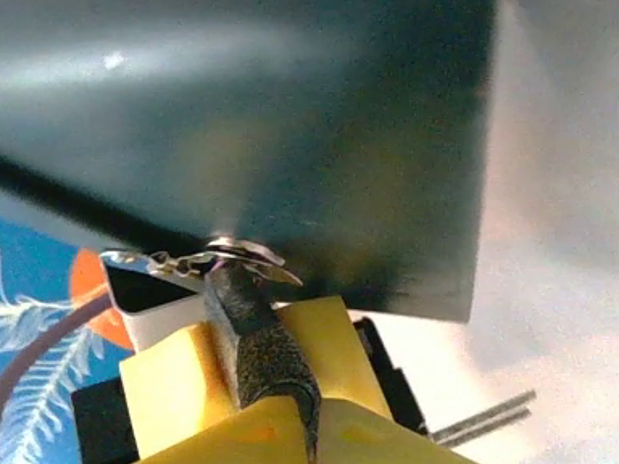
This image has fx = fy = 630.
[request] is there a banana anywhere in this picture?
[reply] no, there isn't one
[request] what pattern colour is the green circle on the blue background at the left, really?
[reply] orange
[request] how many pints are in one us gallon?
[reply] 8 pints
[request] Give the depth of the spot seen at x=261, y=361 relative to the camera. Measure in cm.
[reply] about 10.0 centimeters
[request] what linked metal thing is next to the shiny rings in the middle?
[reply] chain
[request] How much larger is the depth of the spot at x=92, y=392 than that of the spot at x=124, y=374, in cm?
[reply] about 5.1 centimeters
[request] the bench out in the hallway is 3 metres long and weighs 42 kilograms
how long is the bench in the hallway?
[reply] the bench is 3 metres long.
